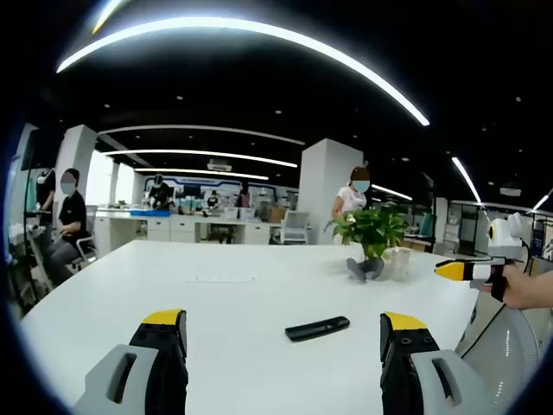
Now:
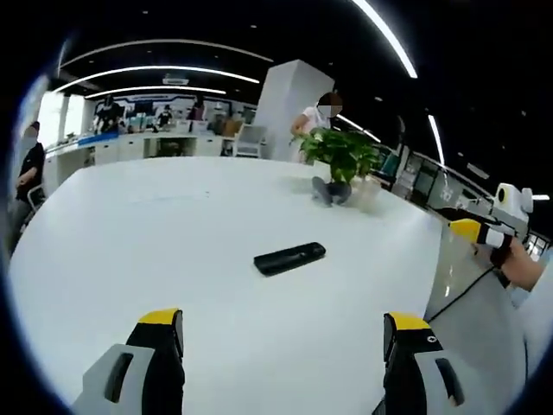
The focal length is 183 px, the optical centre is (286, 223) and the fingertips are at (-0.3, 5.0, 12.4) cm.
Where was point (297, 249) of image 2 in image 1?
[324, 322]
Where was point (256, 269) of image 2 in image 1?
[286, 337]
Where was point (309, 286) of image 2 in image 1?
[330, 351]
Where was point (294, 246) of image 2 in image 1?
[321, 320]
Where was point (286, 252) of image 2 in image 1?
[314, 325]
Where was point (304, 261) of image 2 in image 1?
[329, 331]
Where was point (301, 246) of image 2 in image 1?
[328, 320]
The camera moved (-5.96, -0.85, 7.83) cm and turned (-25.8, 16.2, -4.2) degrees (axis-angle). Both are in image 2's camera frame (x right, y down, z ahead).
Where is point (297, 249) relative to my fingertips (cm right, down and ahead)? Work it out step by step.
Same point in image 1: (324, 322)
Lens distortion: too large to triangulate
Depth by eye ≈ 34.3 cm
Right of the camera = (x − centre x) × depth / focal length = (297 − 286) × 34.3 / 183 = 2.1 cm
Down from the camera = (y − centre y) × depth / focal length = (249 − 223) × 34.3 / 183 = 4.9 cm
From the fingertips = (right, down, depth) − fingertips = (2.1, 4.9, 34.3) − (-0.3, 5.0, 12.4) = (2.4, -0.1, 21.9) cm
Between the fingers? no
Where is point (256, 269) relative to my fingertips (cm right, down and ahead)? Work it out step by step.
Same point in image 1: (286, 337)
Lens distortion: too large to triangulate
Depth by eye ≈ 28.9 cm
Right of the camera ≈ -4.9 cm
Down from the camera ≈ 7.4 cm
From the fingertips = (right, down, depth) − fingertips = (-4.9, 7.4, 28.9) − (-0.3, 5.0, 12.4) = (-4.6, 2.4, 16.5) cm
Between the fingers? no
